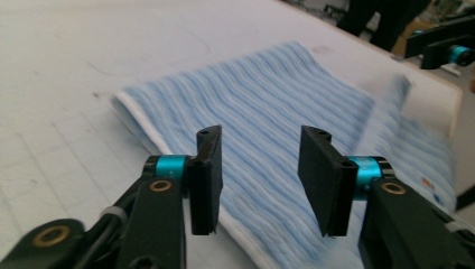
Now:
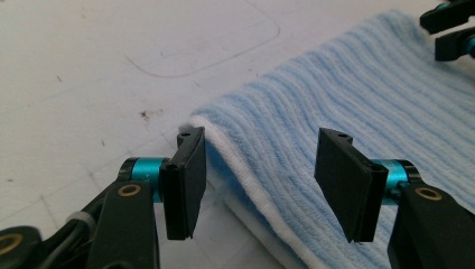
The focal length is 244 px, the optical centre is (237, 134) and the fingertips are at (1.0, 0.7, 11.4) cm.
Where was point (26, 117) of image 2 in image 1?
[11, 92]
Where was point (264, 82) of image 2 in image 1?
[177, 76]
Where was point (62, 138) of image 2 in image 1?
[35, 105]
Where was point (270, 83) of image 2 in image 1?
[180, 77]
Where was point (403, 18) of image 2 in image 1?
[301, 48]
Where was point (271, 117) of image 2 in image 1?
[173, 96]
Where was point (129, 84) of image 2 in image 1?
[88, 78]
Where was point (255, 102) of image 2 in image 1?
[164, 87]
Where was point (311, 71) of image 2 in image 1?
[219, 74]
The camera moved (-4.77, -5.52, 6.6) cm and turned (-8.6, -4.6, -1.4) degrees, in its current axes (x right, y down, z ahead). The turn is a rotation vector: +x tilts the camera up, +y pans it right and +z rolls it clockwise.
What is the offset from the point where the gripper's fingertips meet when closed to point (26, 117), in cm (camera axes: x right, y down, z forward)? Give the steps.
Match in image 1: (11, 92)
Lens distortion: small
With the camera's turn undone = (11, 92) rotated by (8.6, 4.6, 1.4) degrees = (39, 52)
Disparity in y = 52 - 117 = -65 px
Pixels from centre = 52 - 134 = -82 px
Depth = (focal length · move down - pixels from centre · move ahead) / disparity = (244 · (-5.52) - (-82) · 6.6) / (-65) = (-1346.88 - (-541.2)) / (-65) = -805.68 / (-65) = 12.4 cm
Right of the camera ≈ -10.9 cm
Down from the camera ≈ -0.9 cm
From the fingertips = (right, down, depth) - fingertips = (-10.9, -0.9, 12.4) - (1.0, 0.7, 11.4) = (-11.9, -1.6, 1.0) cm
Between the fingers? no
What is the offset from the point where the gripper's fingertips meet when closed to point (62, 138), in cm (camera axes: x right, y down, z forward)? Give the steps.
Match in image 1: (35, 105)
Lens distortion: small
With the camera's turn undone = (35, 105) rotated by (8.6, 4.6, 1.4) degrees = (62, 65)
Disparity in y = 65 - 138 = -73 px
Pixels from centre = 65 - 134 = -69 px
Depth = (focal length · move down - pixels from centre · move ahead) / disparity = (244 · (-5.52) - (-69) · 6.6) / (-73) = (-1346.88 - (-455.4)) / (-73) = -891.48 / (-73) = 12.2 cm
Right of the camera = (x - centre x) · depth / focal length = (62 - 237) · 12.2 / 244 = -8.8 cm
Down from the camera = (y - centre y) · depth / focal length = (138 - 134) · 12.2 / 244 = 0.2 cm
From the fingertips = (right, down, depth) - fingertips = (-8.8, 0.2, 12.2) - (1.0, 0.7, 11.4) = (-9.8, -0.5, 0.8) cm
Between the fingers? no
